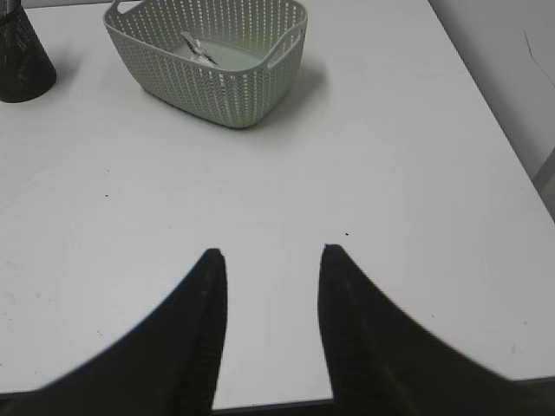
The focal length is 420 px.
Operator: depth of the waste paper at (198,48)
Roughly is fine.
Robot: 53 cm.
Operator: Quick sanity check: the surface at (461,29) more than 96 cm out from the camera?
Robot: No.
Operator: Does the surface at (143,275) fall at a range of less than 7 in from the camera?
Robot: No.
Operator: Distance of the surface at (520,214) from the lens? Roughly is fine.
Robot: 40 cm.
